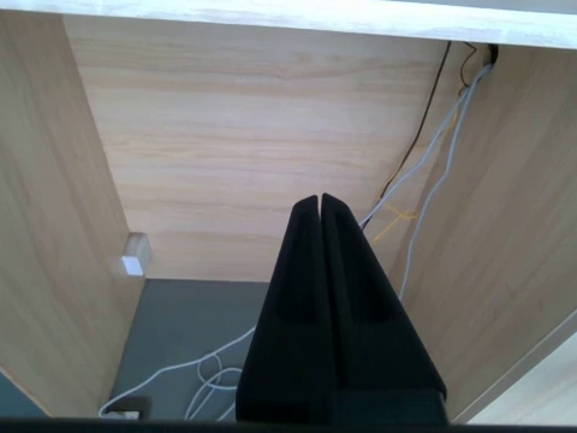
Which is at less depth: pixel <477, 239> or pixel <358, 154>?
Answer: Of pixel <477, 239> and pixel <358, 154>, the one in front from the camera's view is pixel <477, 239>.
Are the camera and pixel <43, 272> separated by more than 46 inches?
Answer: Nope
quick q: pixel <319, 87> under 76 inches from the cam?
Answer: Yep
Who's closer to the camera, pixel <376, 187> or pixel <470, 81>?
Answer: Between pixel <376, 187> and pixel <470, 81>, the one more in the foreground is pixel <470, 81>.
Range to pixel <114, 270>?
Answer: The scene depth at pixel <114, 270> is 37.4 inches.
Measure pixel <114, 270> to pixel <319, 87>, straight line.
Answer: distance from pixel <114, 270> to pixel <319, 87> is roughly 24.8 inches
